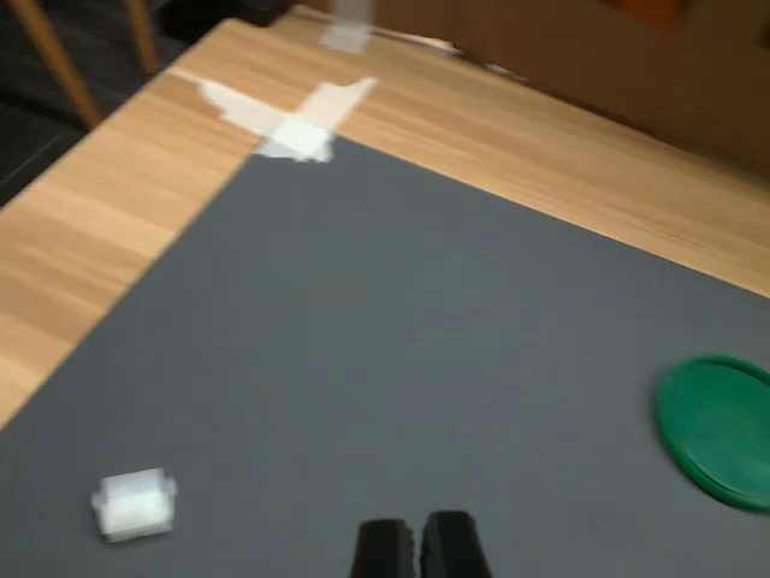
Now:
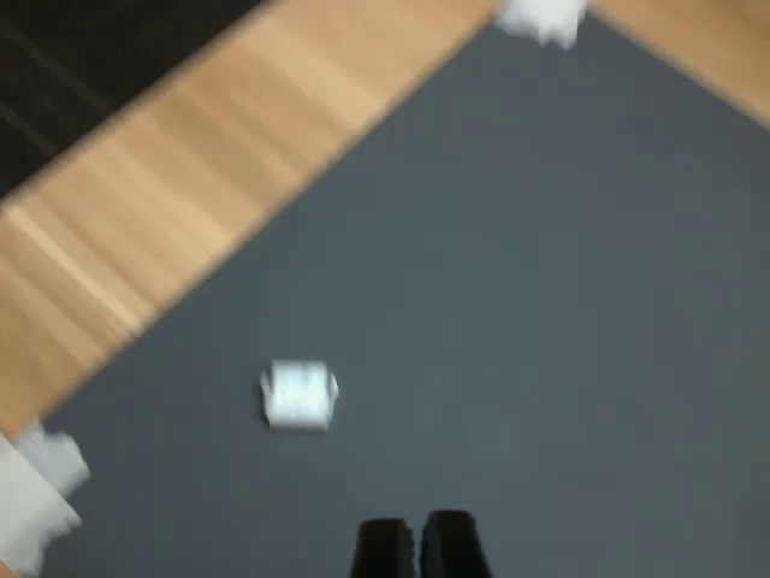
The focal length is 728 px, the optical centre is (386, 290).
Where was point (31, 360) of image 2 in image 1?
out of view
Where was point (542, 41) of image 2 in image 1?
[304, 163]
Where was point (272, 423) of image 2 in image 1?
[111, 538]
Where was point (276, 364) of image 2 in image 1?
[106, 481]
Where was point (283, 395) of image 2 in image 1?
[118, 509]
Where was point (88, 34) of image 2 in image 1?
out of view
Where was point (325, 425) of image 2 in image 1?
[167, 526]
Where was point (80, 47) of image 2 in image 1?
out of view
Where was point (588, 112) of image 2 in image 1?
[357, 209]
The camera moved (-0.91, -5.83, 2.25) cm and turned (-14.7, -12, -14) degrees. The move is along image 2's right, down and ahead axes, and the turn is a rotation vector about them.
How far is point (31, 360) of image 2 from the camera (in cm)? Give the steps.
Same point in image 1: out of view, so can't triangulate
Depth by eye ≈ 30.8 cm
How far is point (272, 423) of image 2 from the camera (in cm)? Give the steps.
Same point in image 1: (111, 538)
Lens distortion: small
Corrected for the turn = (111, 538) rotated by (14.7, 12, 14) degrees = (257, 287)
Disparity in y = 287 - 423 = -136 px
Pixels from centre = 287 - 290 = -3 px
Depth = (focal length · move down - pixels from centre · move ahead) / disparity = (728 · (-5.83) - (-3) · 2.25) / (-136) = (-4244.24 - (-6.75)) / (-136) = -4237.49 / (-136) = 31.2 cm
